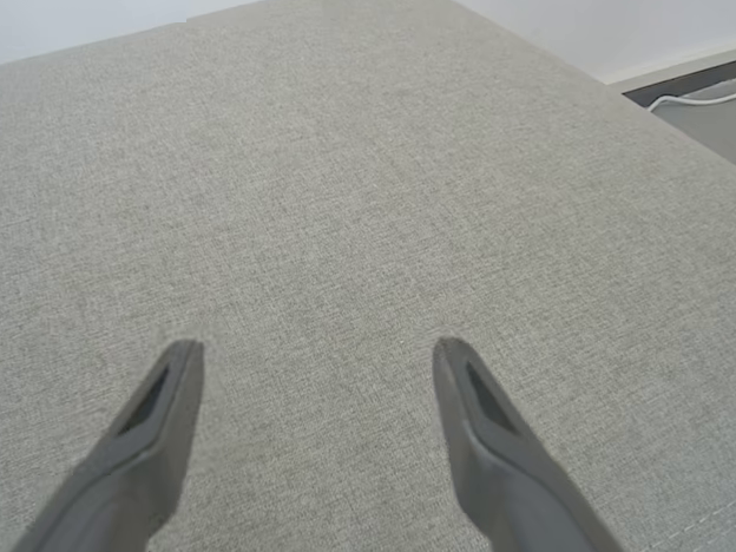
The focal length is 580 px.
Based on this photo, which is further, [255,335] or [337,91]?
[337,91]

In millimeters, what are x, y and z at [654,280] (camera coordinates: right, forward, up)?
(121, 250, -2)

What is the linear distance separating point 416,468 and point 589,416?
0.219 ft

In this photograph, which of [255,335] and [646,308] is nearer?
[255,335]

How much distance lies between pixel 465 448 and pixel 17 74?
0.424 metres

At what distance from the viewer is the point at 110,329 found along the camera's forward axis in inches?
8.53

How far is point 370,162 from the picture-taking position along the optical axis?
0.289 m

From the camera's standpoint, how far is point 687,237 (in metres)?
0.268

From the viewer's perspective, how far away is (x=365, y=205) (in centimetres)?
26.7

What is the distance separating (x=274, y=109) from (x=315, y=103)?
2.4 cm

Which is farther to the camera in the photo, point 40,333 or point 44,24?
point 44,24

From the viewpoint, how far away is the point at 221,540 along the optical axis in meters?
0.176

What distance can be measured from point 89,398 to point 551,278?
186mm

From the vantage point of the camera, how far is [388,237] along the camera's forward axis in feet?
0.833

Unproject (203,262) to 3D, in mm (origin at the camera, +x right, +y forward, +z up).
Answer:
(-69, 240, 6)

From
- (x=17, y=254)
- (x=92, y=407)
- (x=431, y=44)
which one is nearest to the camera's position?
(x=92, y=407)

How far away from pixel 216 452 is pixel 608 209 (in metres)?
0.204

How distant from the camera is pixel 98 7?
55.4 cm

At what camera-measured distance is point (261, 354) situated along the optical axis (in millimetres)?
214

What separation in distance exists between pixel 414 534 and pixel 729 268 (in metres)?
0.183

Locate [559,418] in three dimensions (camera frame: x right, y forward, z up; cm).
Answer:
(6.8, 21.0, -5.1)

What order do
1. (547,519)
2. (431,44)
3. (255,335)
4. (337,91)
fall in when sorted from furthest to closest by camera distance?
(431,44), (337,91), (255,335), (547,519)

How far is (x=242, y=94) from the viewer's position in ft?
1.096
